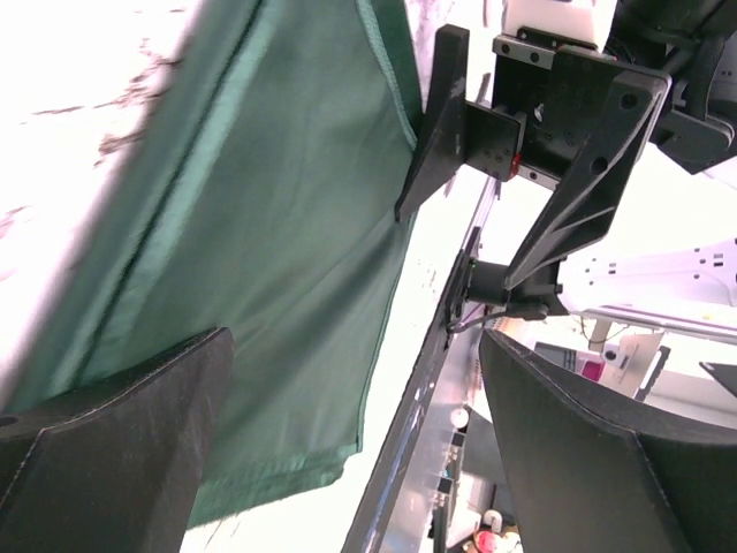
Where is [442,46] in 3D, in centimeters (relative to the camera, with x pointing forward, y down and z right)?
(27.4, -14.4, 4.4)

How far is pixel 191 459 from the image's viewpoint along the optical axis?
11.9 cm

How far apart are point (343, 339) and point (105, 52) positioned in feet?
0.620

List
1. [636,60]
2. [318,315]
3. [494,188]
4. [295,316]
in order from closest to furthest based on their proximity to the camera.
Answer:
[295,316], [318,315], [636,60], [494,188]

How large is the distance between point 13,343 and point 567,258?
59.9 cm

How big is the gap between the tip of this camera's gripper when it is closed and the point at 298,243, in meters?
0.060

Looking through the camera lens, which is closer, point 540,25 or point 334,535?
point 540,25

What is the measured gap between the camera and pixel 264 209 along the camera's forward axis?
0.536 feet

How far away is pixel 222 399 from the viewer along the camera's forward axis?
0.472 feet

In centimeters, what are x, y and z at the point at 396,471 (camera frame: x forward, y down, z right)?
(48.3, 20.4, 2.7)

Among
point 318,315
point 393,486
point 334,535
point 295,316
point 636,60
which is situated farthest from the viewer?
point 393,486

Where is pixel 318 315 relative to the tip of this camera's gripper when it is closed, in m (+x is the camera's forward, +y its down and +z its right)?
(0.073, -0.002, -0.020)

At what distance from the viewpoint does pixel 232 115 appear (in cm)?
13.6

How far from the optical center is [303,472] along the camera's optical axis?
23.9cm

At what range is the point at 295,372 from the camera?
0.691 feet

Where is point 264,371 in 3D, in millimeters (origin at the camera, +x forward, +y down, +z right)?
(183, 36, -44)

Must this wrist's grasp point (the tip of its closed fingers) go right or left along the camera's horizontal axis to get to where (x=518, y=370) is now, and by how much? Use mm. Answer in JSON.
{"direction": "right", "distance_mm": 43}

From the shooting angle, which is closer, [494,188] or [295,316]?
[295,316]

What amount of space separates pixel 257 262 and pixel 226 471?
8.1 cm

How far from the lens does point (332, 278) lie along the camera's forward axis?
22.9 centimetres

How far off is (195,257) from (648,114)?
0.724 feet

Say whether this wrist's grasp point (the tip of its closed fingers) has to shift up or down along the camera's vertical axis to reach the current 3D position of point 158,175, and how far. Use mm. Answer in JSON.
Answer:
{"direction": "up", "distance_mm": 46}

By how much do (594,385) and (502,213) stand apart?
878mm

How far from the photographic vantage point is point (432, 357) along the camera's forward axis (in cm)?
56.8

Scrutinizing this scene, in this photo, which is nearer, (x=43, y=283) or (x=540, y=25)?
(x=43, y=283)

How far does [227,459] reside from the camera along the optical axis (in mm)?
170

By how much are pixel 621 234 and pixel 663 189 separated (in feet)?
0.351
